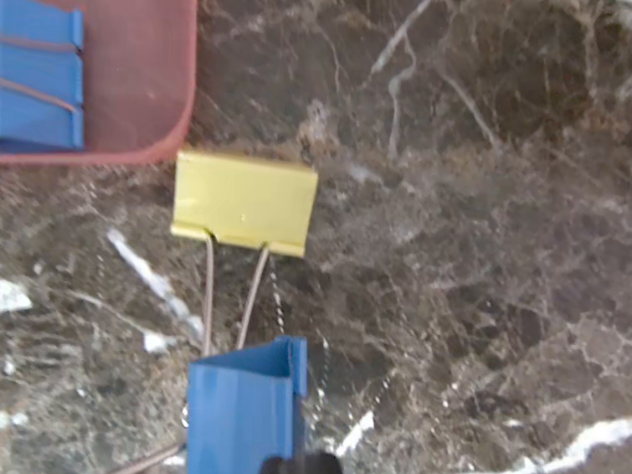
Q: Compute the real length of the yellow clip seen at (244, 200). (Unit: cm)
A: Roughly 4.9 centimetres
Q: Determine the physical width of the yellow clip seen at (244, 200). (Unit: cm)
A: Roughly 3.3 centimetres
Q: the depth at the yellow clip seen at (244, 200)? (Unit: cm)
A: Roughly 20.4 centimetres
